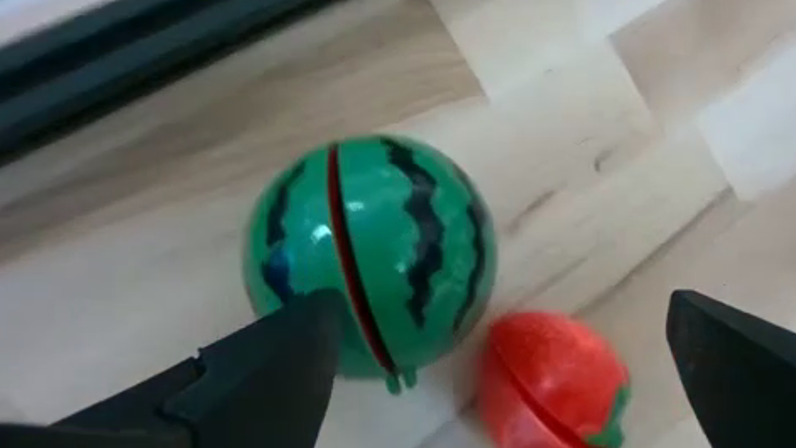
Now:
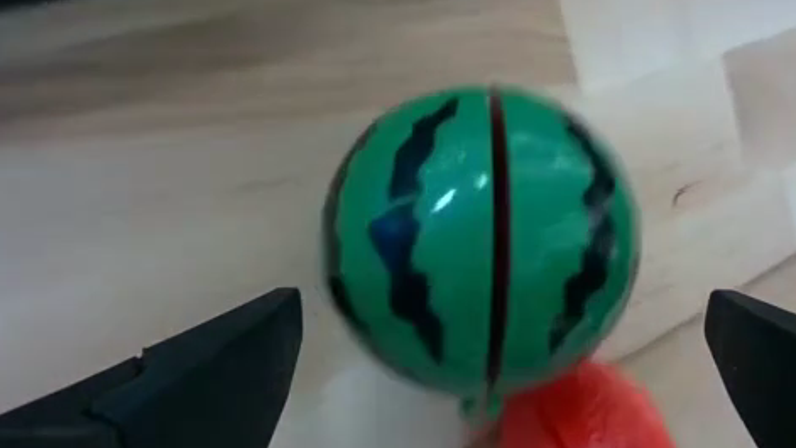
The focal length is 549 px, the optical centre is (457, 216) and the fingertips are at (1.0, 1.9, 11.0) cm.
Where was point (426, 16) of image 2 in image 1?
[338, 76]
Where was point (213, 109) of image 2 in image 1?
[185, 186]
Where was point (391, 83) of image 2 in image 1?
[318, 134]
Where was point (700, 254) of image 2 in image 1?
[632, 208]
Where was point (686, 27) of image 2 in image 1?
[572, 22]
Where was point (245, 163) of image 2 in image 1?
[216, 221]
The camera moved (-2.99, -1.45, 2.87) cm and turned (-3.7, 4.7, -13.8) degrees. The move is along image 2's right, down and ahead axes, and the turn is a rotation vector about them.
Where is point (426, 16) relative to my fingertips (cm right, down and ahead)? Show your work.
Match in image 1: (338, 76)
Lens distortion: small
Without the rotation = (338, 76) rotated by (3.7, -4.7, 13.8) degrees = (330, 4)
Parallax in x = 330 - 426 = -96 px
Pixels from centre = 330 - 457 = -127 px
Depth = (focal length * move right - pixels from centre * move ahead) / parallax = (549 * (-2.99) - (-127) * 2.87) / (-96) = (-1641.51 - (-364.49)) / (-96) = -1277.02 / (-96) = 13.3 cm
Right of the camera = (x - centre x) * depth / focal length = (426 - 457) * 13.3 / 549 = -0.8 cm
Down from the camera = (y - centre y) * depth / focal length = (16 - 216) * 13.3 / 549 = -4.8 cm
From the fingertips = (right, down, depth) - fingertips = (-0.8, -4.8, 13.3) - (1.0, 1.9, 11.0) = (-1.8, -6.7, 2.3) cm
If I closed now, would that point be between the fingertips? no
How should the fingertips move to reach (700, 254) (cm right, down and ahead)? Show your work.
Match in image 1: (632, 208)
Lens distortion: small
Without the rotation = (632, 208) rotated by (3.7, -4.7, 13.8) degrees = (585, 209)
Parallax in x = 585 - 700 = -115 px
Pixels from centre = 585 - 457 = 128 px
Depth = (focal length * move right - pixels from centre * move ahead) / parallax = (549 * (-2.99) - 128 * 2.87) / (-115) = (-1641.51 - 367.36) / (-115) = -2008.87 / (-115) = 17.5 cm
Right of the camera = (x - centre x) * depth / focal length = (700 - 457) * 17.5 / 549 = 7.7 cm
Down from the camera = (y - centre y) * depth / focal length = (254 - 216) * 17.5 / 549 = 1.2 cm
From the fingertips = (right, down, depth) - fingertips = (7.7, 1.2, 17.5) - (1.0, 1.9, 11.0) = (6.7, -0.7, 6.5) cm
If I closed now, would that point be between the fingertips? no
